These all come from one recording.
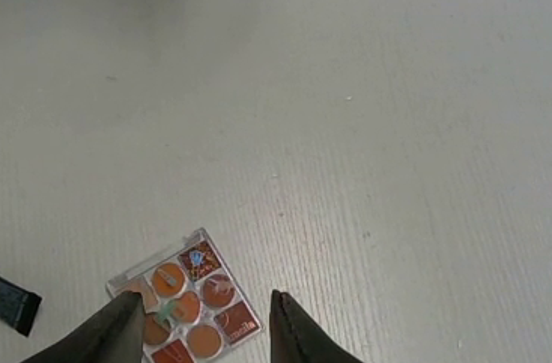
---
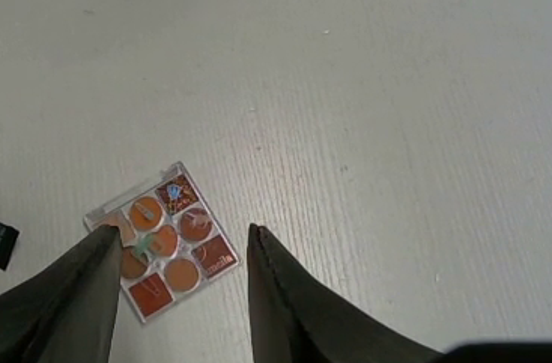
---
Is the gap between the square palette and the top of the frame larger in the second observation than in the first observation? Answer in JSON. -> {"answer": "no"}
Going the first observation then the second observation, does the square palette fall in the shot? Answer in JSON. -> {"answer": "no"}
